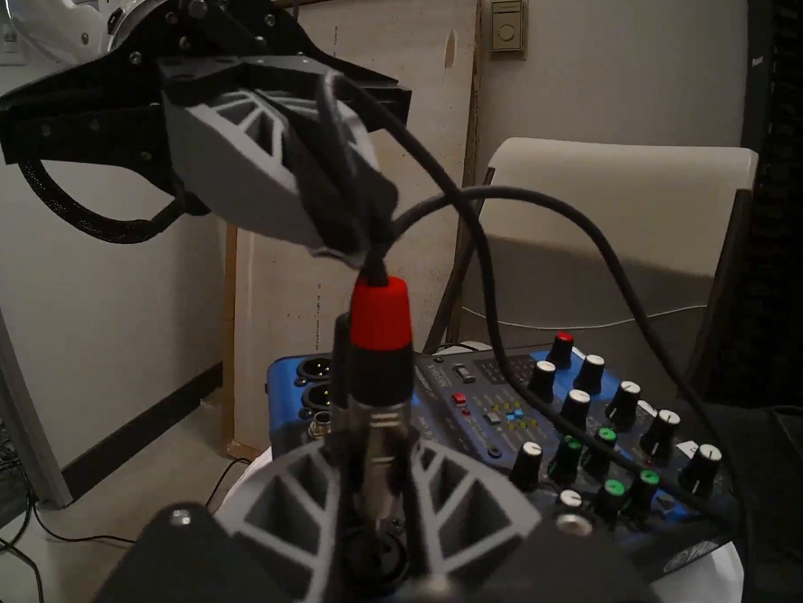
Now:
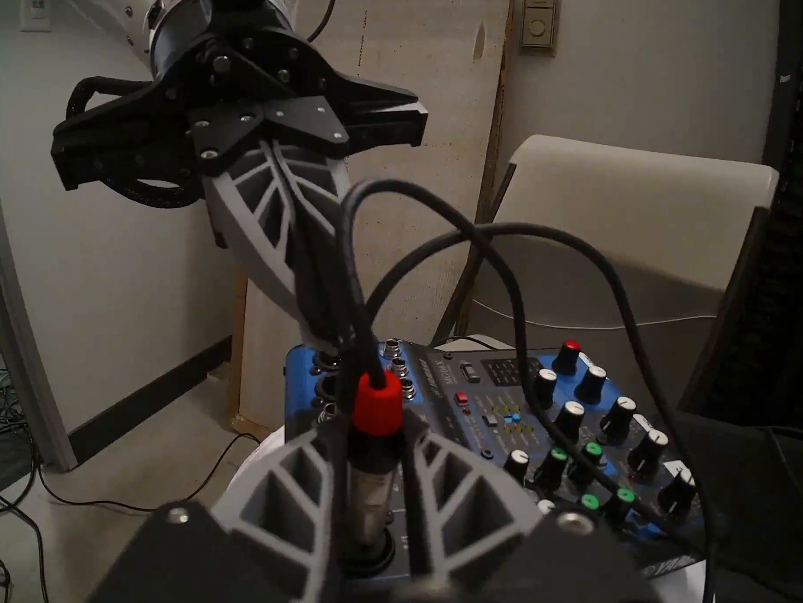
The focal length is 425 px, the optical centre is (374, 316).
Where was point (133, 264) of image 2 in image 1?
[119, 293]
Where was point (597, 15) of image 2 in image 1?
[565, 15]
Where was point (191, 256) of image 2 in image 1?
[177, 282]
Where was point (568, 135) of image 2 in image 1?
[545, 136]
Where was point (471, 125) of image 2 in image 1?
[448, 133]
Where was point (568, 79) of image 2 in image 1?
[541, 81]
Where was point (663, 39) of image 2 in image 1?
[632, 33]
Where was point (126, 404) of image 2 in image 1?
[119, 436]
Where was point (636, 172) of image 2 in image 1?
[615, 166]
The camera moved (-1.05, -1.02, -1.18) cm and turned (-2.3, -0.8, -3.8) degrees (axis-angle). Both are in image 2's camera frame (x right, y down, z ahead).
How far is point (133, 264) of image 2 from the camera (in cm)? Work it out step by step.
Match in image 1: (119, 293)
Lens distortion: too large to triangulate
Depth: about 113.0 cm
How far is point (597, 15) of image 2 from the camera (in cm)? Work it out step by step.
Match in image 1: (565, 15)
Lens distortion: too large to triangulate
Depth: about 82.9 cm
